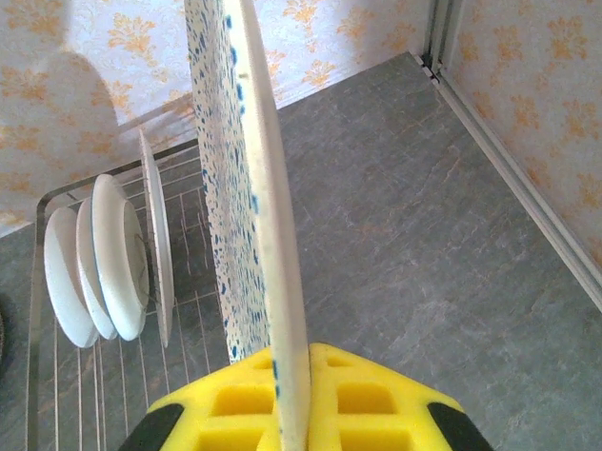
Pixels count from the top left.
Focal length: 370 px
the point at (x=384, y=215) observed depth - 20.9 inches
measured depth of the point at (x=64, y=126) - 20.3 inches
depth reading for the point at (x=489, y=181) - 20.5 inches
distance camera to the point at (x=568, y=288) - 17.8 inches
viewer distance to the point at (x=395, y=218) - 20.7 inches
